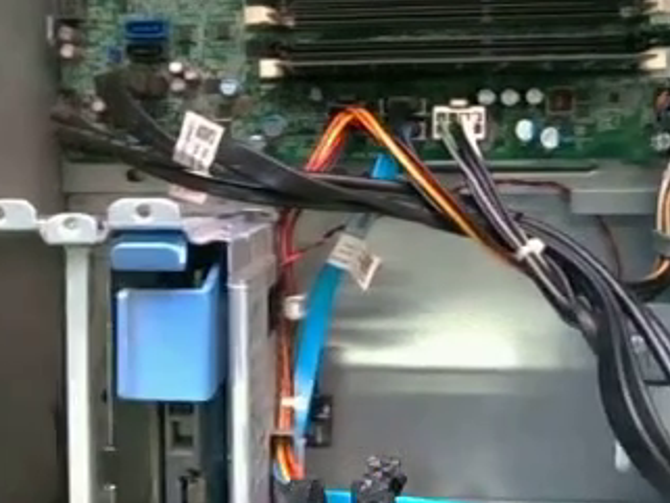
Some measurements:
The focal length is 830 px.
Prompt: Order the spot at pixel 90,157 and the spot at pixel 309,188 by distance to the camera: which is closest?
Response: the spot at pixel 309,188

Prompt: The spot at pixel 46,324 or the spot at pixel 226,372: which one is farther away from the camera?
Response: the spot at pixel 46,324

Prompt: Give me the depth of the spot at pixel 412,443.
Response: 35.6 cm

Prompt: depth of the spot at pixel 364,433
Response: 35.6 cm

